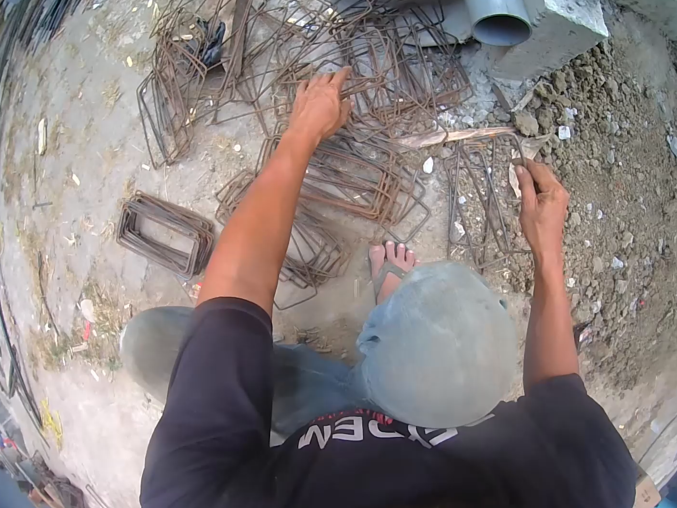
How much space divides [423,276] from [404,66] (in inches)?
20.91

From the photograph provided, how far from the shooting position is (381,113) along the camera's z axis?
55.0 centimetres

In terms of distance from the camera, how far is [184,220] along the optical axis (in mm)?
591

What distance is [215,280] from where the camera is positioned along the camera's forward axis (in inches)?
10.77

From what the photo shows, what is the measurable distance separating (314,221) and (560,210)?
466mm

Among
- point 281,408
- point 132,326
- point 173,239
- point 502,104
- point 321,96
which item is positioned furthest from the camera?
point 173,239

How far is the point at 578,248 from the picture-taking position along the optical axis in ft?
1.822

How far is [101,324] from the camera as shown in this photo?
71.5cm

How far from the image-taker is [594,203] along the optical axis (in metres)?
0.524

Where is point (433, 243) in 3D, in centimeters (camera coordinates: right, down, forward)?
(20.5, -2.2, 61.4)

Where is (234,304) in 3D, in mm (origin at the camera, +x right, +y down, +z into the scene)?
(-95, 46, 255)

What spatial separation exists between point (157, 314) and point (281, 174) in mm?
240

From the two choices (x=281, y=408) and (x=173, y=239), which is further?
(x=173, y=239)

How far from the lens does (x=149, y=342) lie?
29.9 centimetres

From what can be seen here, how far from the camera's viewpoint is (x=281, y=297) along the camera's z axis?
2.140ft

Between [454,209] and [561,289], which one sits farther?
[454,209]

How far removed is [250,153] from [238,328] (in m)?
0.471

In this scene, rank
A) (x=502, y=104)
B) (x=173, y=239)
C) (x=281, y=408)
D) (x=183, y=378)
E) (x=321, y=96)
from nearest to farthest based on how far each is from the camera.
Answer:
(x=183, y=378), (x=281, y=408), (x=321, y=96), (x=502, y=104), (x=173, y=239)

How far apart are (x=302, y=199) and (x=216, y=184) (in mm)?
205

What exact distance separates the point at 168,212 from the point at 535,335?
0.754 m

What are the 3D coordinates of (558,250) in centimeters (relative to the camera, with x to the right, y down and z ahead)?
(30.9, -0.4, 33.3)

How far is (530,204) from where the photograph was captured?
346 mm
